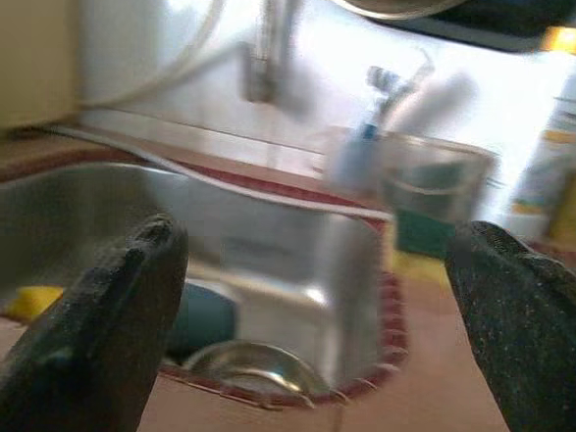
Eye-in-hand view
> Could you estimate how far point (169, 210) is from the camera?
About 53.0 centimeters.
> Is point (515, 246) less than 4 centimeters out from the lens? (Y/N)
N.
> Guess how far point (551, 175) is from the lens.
About 42.2 centimeters.
